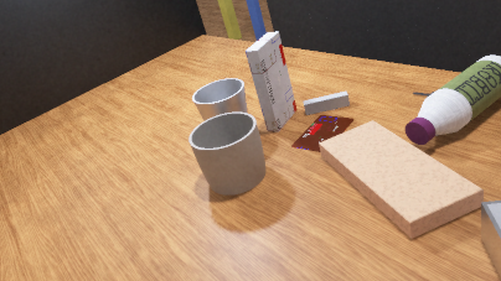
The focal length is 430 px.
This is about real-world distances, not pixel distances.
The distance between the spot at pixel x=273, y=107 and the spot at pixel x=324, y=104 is 8 centimetres.
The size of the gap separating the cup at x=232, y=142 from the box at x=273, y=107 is 6 centimetres.
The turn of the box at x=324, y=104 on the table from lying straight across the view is 0 degrees.
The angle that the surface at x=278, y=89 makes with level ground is 90 degrees.
